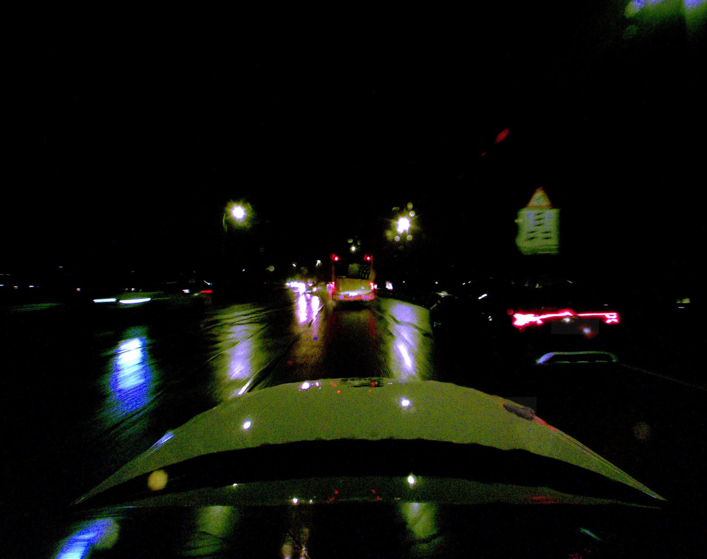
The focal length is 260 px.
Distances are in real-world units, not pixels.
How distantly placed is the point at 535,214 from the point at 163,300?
15471 millimetres

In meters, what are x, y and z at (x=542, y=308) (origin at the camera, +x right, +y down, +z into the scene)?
(2.43, 0.40, 3.49)

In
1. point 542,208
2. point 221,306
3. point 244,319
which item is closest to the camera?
point 542,208

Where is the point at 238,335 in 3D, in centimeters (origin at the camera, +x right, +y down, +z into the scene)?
(-342, 162, 756)

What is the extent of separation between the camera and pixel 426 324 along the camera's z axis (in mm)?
8990

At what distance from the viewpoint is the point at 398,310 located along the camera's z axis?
13428 millimetres

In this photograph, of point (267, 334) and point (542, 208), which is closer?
point (267, 334)

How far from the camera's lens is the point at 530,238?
9221 millimetres

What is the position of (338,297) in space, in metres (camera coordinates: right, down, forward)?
(-1.13, 1.11, 15.05)

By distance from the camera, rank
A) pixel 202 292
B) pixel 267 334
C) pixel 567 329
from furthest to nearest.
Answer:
pixel 202 292 > pixel 267 334 > pixel 567 329

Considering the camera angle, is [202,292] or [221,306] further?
[221,306]

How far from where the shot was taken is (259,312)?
12686 millimetres

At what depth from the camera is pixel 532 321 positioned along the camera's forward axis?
350 cm

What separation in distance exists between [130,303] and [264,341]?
8.66 m

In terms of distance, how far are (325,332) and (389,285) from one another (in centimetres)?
1826

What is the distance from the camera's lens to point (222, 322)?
9858 mm

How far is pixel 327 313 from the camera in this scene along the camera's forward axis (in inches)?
494

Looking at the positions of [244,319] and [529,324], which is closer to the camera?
[529,324]

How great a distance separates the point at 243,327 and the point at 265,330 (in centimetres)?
115

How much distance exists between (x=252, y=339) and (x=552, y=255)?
1181 centimetres

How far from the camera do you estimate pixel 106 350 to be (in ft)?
19.6

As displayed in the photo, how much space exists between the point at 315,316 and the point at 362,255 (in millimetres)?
5138

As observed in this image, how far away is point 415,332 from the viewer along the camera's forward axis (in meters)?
7.62
